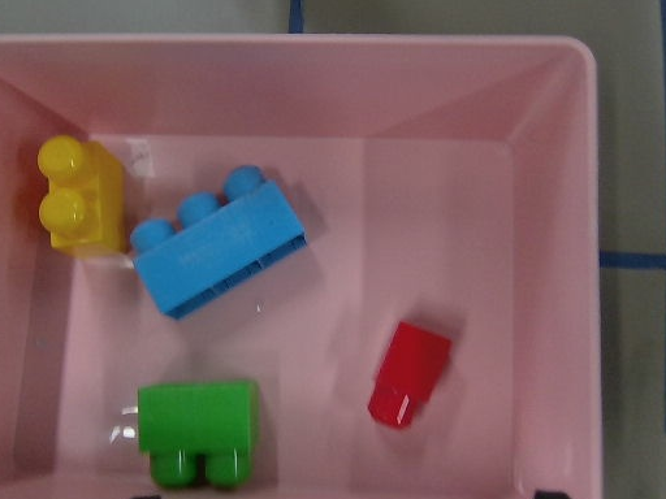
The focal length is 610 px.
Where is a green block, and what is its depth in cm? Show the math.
Pixel: (187, 420)
Edges: (139, 434), (256, 434)
Size in the image = 256 - 139 = 117 px
Real size ≈ 6.9 cm
Depth = focal length · real size / size in the image = 610 · 6.9 / 117 = 36.0 cm
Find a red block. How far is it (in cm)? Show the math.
Pixel: (414, 364)
Edges: (388, 424), (427, 332)
Size in the image = √((427 - 388)² + (424 - 332)²) = 100 px
Real size ≈ 6.1 cm
Depth = focal length · real size / size in the image = 610 · 6.1 / 100 = 37.2 cm
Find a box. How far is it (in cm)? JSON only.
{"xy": [433, 160], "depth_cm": 39.1}
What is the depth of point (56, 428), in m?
0.393
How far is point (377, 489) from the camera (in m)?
0.379
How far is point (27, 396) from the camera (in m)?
0.396
